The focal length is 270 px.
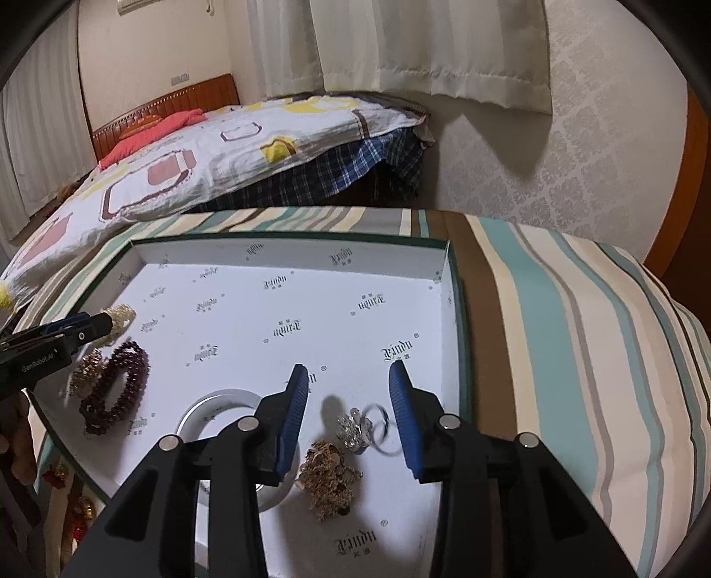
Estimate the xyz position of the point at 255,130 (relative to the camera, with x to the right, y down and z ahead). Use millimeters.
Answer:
(-248, -472, 596)

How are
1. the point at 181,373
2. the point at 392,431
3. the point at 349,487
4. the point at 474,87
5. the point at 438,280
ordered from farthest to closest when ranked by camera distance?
the point at 474,87 > the point at 438,280 > the point at 181,373 > the point at 392,431 > the point at 349,487

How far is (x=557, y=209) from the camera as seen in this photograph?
50.1 cm

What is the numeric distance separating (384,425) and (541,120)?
2.337 feet

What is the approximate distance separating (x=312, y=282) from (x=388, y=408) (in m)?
0.11

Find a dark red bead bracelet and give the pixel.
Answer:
(116, 394)

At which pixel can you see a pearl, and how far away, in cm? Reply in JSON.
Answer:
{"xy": [362, 425], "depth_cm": 12.9}

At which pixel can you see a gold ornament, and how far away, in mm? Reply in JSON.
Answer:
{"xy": [329, 478], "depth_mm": 105}

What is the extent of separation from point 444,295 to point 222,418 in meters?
0.16

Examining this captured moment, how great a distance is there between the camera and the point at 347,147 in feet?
2.06

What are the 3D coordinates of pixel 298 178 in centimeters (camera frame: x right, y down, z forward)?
(-12.4, -32.2, 63.3)

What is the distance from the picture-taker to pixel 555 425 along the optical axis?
0.364ft

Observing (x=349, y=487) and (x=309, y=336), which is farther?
(x=309, y=336)

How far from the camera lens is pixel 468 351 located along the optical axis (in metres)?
0.12

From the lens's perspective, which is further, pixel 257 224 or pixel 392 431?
pixel 257 224

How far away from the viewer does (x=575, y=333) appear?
14.8cm

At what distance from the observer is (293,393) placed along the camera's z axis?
9.6 cm

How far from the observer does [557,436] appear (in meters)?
0.11

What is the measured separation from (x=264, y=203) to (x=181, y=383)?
1.850 feet

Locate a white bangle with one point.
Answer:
(209,409)

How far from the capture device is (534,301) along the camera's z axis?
171mm
